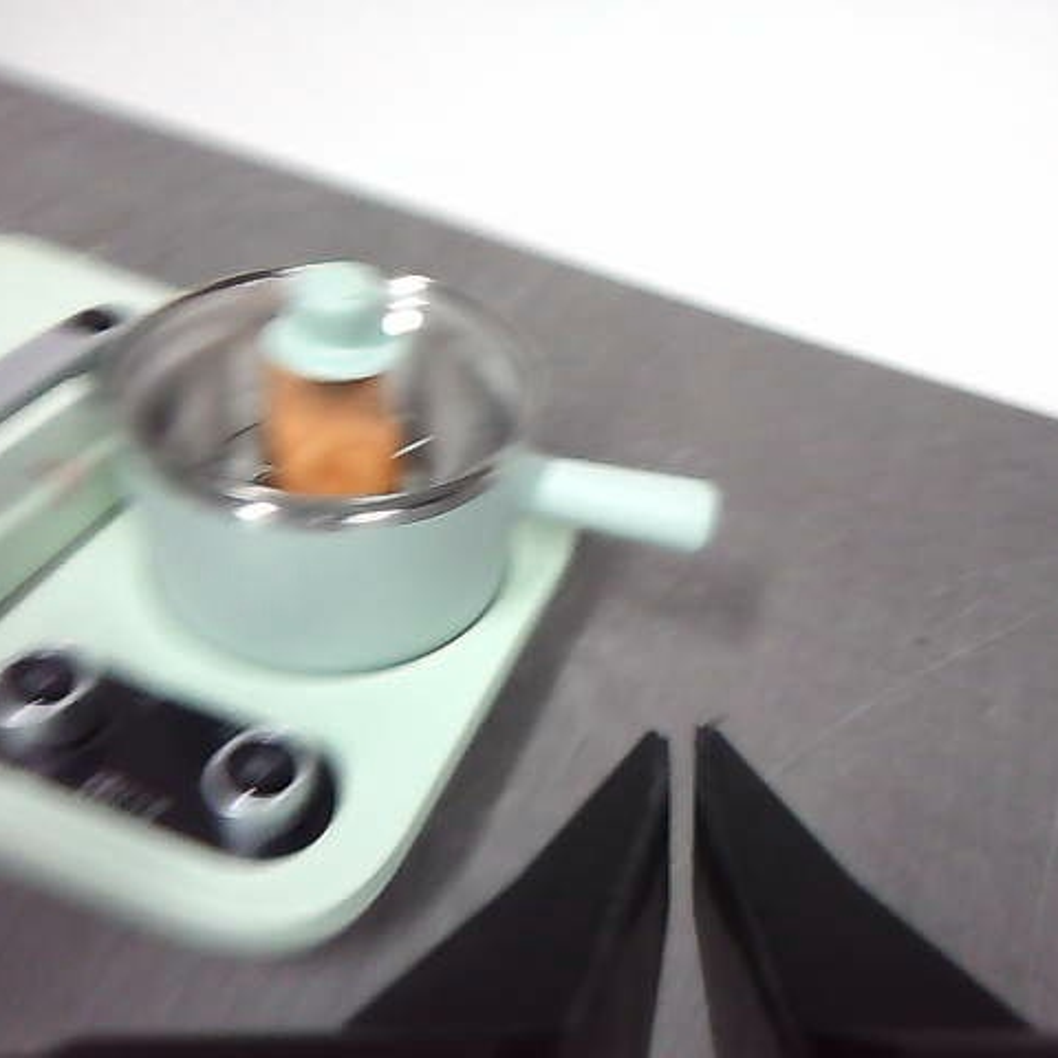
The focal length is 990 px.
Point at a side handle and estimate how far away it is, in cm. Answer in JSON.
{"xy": [627, 505], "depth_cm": 42.0}
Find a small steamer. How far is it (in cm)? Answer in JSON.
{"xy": [316, 576], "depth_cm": 35.8}
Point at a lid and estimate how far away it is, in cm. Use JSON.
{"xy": [333, 333], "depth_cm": 36.5}
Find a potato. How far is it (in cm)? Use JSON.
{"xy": [329, 441], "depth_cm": 38.6}
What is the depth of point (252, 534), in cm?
34.4
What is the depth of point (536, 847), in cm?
42.2
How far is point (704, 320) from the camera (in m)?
0.774
